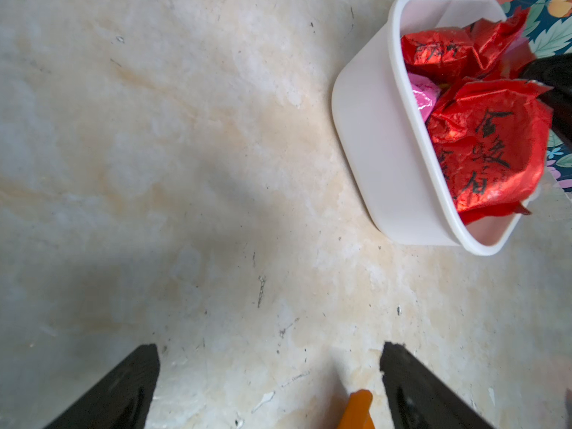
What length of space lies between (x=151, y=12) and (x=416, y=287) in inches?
10.62

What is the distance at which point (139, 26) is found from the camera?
12.9 cm

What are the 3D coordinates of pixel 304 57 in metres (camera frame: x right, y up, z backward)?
(0.014, 0.113, -0.193)

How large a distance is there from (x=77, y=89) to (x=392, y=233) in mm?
205

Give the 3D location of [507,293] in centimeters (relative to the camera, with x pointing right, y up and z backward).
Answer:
(28.5, -9.6, -33.1)

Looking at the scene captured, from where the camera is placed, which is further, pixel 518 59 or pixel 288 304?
pixel 518 59

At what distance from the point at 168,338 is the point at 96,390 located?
0.162ft

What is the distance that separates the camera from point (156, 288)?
0.380 feet

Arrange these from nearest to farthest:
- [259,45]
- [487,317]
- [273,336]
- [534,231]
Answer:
[273,336], [259,45], [487,317], [534,231]

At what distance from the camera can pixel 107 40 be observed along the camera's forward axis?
0.394 ft

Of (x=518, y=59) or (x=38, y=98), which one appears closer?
(x=38, y=98)

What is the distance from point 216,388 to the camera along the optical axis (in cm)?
12.4

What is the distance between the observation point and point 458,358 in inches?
9.72

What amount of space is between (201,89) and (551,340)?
0.577m

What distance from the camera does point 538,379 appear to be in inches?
13.54

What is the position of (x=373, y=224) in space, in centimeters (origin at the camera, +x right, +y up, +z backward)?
(7.1, -0.8, -20.7)

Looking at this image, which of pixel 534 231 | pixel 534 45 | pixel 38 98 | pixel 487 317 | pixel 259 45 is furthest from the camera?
pixel 534 231

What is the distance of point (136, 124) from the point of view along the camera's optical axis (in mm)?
122

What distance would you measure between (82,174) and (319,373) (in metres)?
0.166

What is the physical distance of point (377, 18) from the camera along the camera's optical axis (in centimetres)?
25.9

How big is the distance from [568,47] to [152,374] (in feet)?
1.961

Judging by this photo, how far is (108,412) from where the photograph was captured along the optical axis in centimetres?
6.4

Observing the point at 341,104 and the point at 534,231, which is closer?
the point at 341,104
